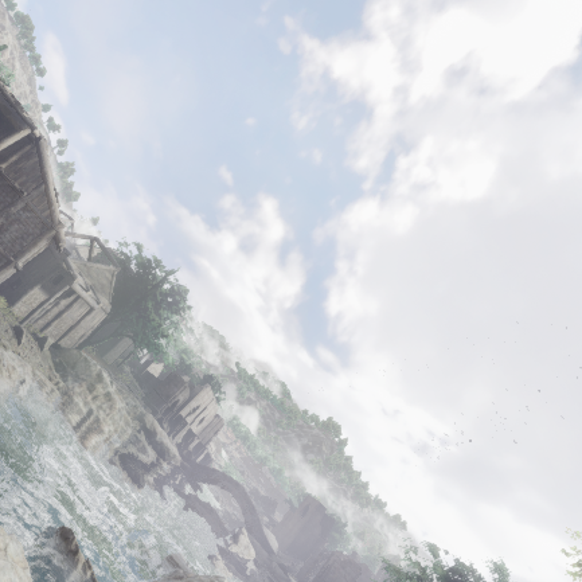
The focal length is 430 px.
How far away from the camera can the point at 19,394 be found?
77.8 feet

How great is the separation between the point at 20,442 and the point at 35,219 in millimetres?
12294

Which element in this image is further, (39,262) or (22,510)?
(39,262)

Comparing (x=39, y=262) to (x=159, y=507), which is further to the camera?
(x=159, y=507)

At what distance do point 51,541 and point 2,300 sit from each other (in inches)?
798

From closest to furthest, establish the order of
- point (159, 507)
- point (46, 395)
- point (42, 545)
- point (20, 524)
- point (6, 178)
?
point (42, 545) → point (20, 524) → point (6, 178) → point (46, 395) → point (159, 507)

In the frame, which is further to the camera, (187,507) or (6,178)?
(187,507)

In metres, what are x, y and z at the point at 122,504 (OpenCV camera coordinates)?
(-10.88, 13.41, 27.62)

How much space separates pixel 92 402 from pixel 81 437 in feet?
8.49

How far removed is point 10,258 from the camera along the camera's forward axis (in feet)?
75.3

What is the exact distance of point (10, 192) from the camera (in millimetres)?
23152

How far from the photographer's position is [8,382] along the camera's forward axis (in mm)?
21860

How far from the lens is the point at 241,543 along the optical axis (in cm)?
4608

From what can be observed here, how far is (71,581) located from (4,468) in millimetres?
6375

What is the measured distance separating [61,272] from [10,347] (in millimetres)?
10604

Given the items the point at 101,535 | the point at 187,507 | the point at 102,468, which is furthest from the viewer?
the point at 187,507

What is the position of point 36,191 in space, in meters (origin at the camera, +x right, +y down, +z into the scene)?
(-15.35, -6.00, 23.79)

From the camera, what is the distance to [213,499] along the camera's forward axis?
7859cm

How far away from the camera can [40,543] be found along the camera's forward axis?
47.8 feet

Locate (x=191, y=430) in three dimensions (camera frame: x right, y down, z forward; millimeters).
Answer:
(-18410, 24538, 77875)

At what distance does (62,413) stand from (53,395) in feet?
4.74

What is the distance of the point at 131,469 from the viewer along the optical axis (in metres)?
39.1

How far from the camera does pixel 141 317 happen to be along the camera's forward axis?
46182 mm
